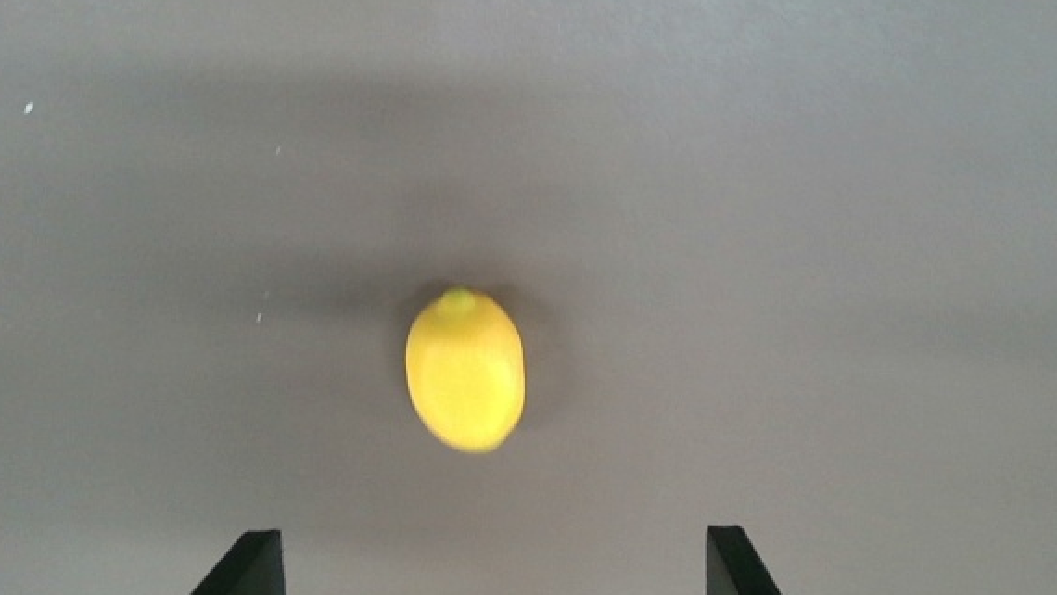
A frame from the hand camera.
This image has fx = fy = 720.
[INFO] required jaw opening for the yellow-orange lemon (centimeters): 6.2
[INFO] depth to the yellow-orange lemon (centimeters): 36.0
